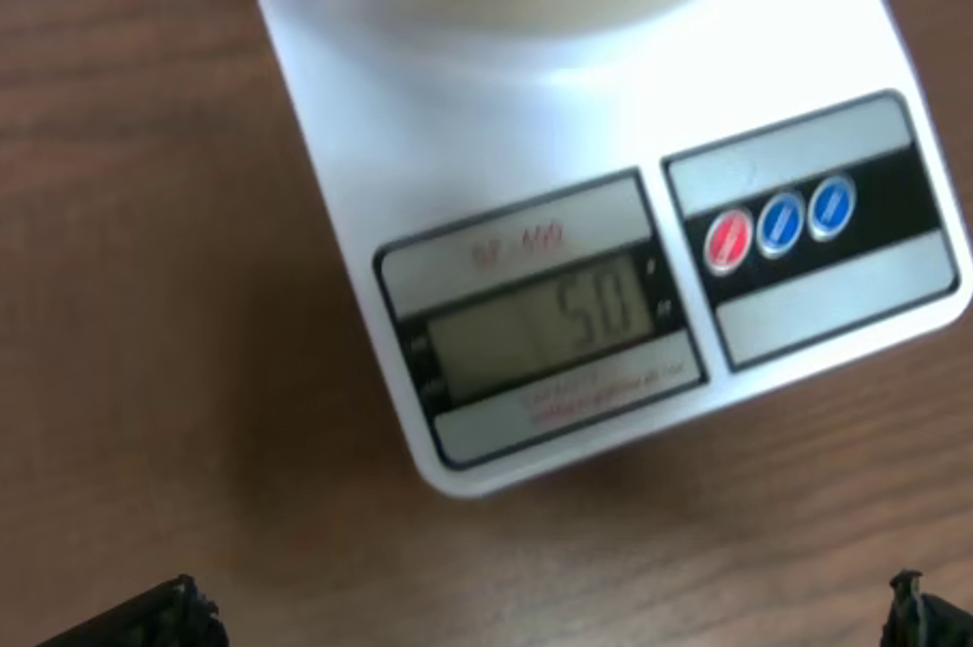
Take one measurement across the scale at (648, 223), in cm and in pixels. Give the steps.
True size ≈ 14.8 cm
Edges: (343, 257), (913, 72)
Apparent size = √((913 − 343)² + (257 − 72)²) = 599 px
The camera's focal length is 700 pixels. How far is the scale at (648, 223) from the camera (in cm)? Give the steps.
Distance = focal length × true size / apparent size = 700 × 14.8 / 599 = 17.3 cm
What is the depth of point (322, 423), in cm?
17.5
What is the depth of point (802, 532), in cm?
18.1
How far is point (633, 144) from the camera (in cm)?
16.6
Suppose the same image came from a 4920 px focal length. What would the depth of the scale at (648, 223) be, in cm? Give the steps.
Distance = focal length × true size / apparent size = 4920 × 14.8 / 599 = 121.6 cm
